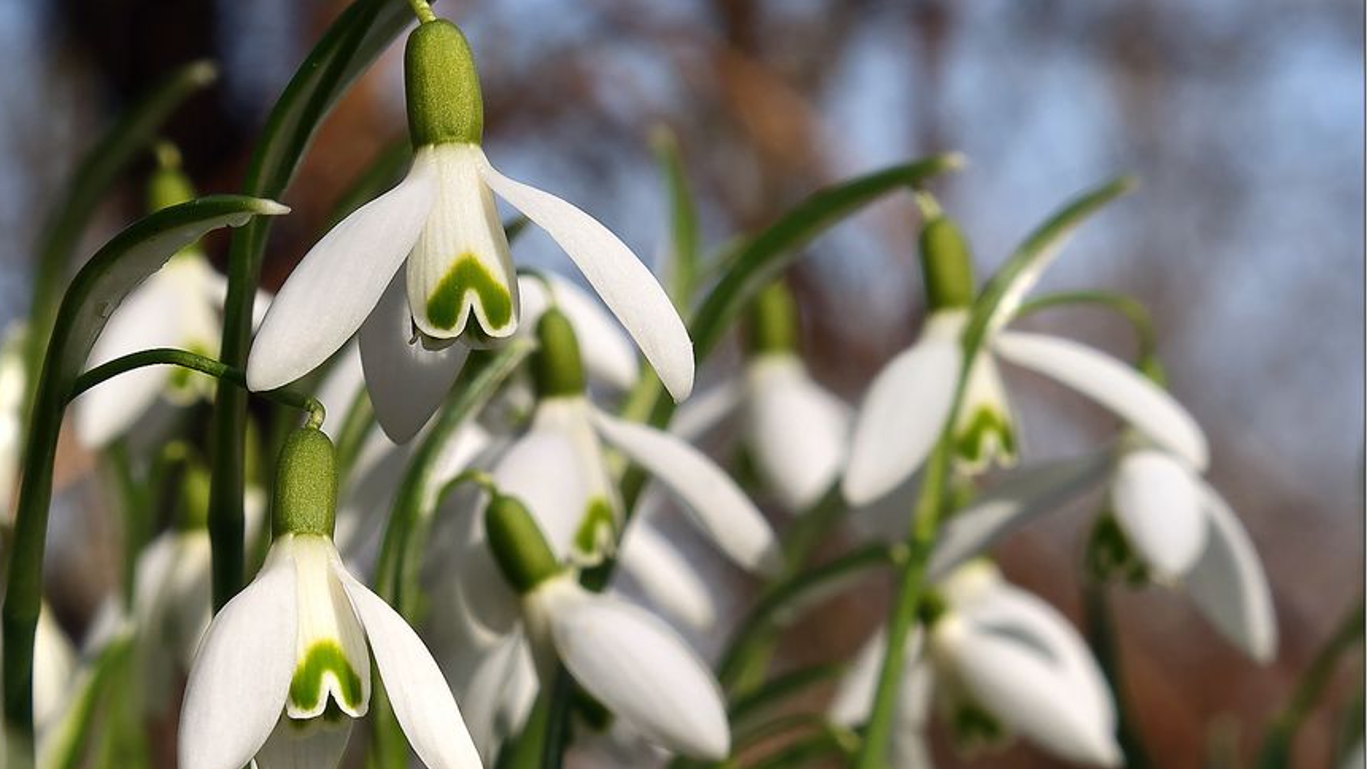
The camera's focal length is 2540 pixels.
(1) For the narrow green leaf @ (40, 458) and the blurred white flower @ (987, 409), which is farther from the camera?
Solution: blurred white flower
